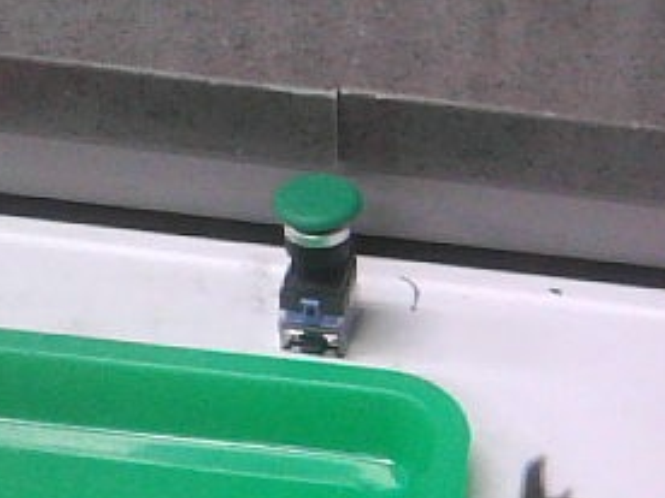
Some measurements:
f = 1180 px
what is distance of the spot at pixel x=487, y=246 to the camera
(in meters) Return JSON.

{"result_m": 0.595}

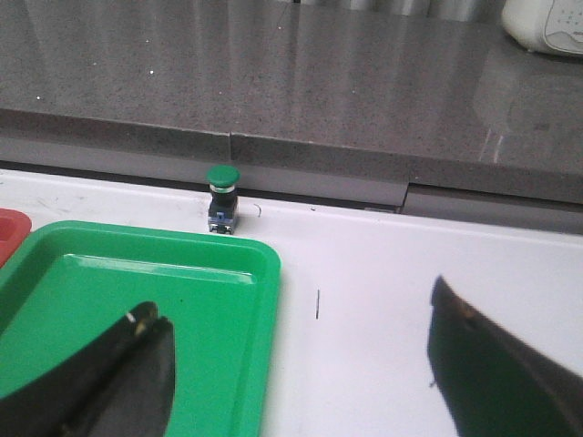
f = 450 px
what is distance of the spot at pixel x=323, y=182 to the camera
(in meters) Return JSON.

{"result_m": 0.579}

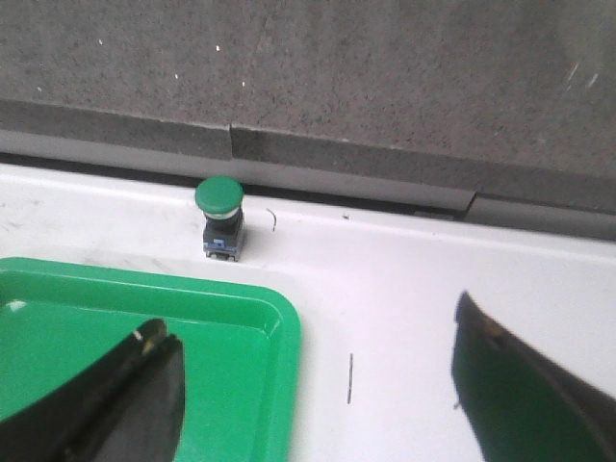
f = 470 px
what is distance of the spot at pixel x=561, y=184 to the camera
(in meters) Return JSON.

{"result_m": 0.400}

